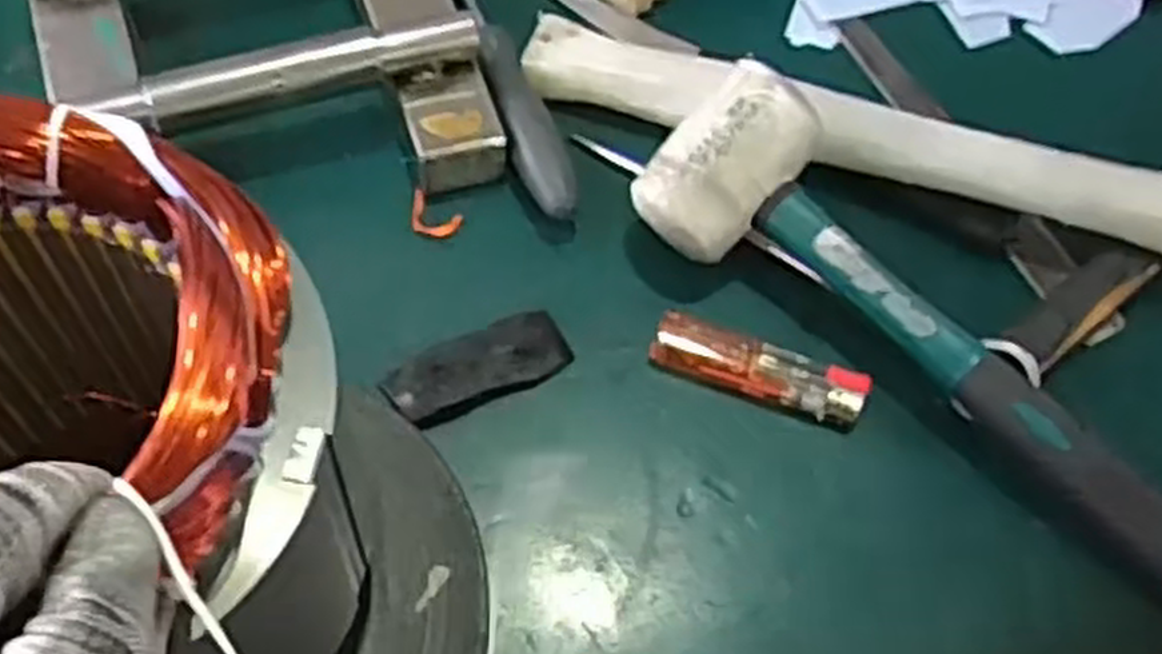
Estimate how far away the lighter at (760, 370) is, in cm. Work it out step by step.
Opposite edges: (653, 335), (864, 406)
Real span ~ 8.9 cm
Apparent span = sqrt((864 - 653)**2 + (406 - 335)**2) = 223 px
Focal length ~ 1070 px
Depth = focal length * real span / apparent span = 1070 * 8.9 / 223 = 42.7 cm
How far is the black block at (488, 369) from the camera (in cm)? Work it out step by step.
Opposite edges: (390, 402), (562, 333)
Real span ~ 7.4 cm
Apparent span = sqrt((562 - 390)**2 + (402 - 333)**2) = 185 px
Depth = focal length * real span / apparent span = 1070 * 7.4 / 185 = 42.8 cm
